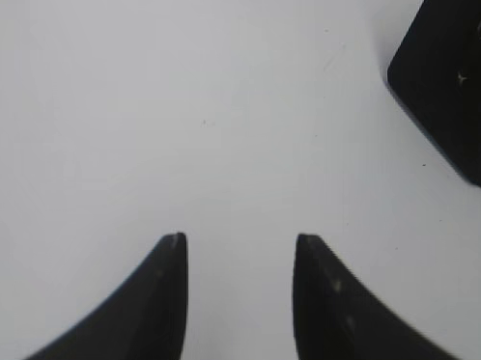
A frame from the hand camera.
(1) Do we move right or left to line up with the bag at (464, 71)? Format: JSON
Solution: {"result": "right"}
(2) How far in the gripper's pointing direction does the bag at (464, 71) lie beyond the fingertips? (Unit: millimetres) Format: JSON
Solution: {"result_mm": 263}
